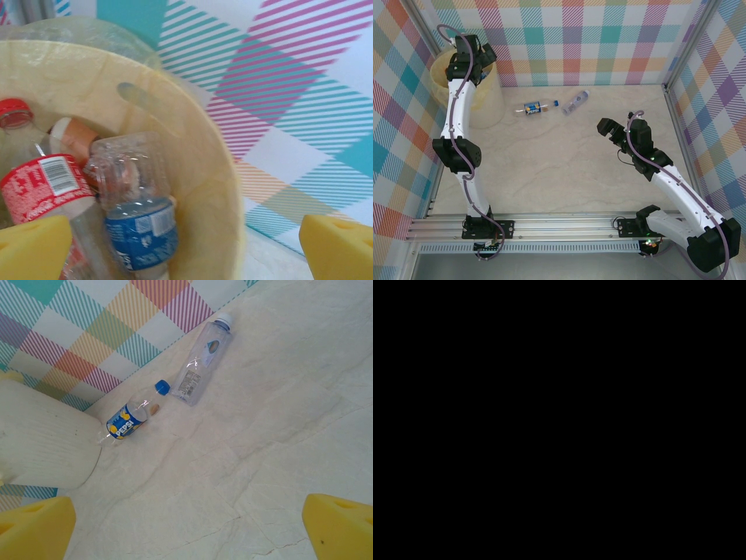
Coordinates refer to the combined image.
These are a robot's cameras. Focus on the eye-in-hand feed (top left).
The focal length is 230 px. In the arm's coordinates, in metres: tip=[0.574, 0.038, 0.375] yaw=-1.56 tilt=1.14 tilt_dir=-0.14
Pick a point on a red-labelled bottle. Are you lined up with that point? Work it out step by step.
Red-labelled bottle: at (44, 183)
Spot straight below the gripper: (134, 275)
Error right in the picture ≈ -0.083 m
Error up in the picture ≈ 0.054 m
Picture right, in the arm's axes = (cos(yaw), sin(yaw)) = (cos(-1.56), sin(-1.56)) = (0.011, -1.000)
Picture up, in the arm's axes = (-sin(yaw), cos(yaw)) = (1.000, 0.011)
Move = error right × picture right + error up × picture up = -0.083 × (0.011, -1.000) + 0.054 × (1.000, 0.011) = (0.053, 0.084) m
Target = tip + move = (0.574, 0.038) + (0.053, 0.084) = (0.627, 0.122) m
Distance to move = √(0.053² + 0.084²) = 0.099 m
Lined up (within 0.02 m)? 0.099 ≥ 0.02, so no
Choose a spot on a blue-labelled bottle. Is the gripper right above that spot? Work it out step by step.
Blue-labelled bottle: at (137, 216)
Spot straight below the gripper: (134, 275)
Error right in the picture ≈ -0.007 m
Error up in the picture ≈ 0.041 m
Picture right, in the arm's axes = (cos(yaw), sin(yaw)) = (cos(-1.56), sin(-1.56)) = (0.011, -1.000)
Picture up, in the arm's axes = (-sin(yaw), cos(yaw)) = (1.000, 0.011)
Move = error right × picture right + error up × picture up = -0.007 × (0.011, -1.000) + 0.041 × (1.000, 0.011) = (0.041, 0.007) m
Target = tip + move = (0.574, 0.038) + (0.041, 0.007) = (0.615, 0.045) m
Distance to move = √(0.041² + 0.007²) = 0.042 m
Lined up (within 0.02 m)? 0.042 ≥ 0.02, so no
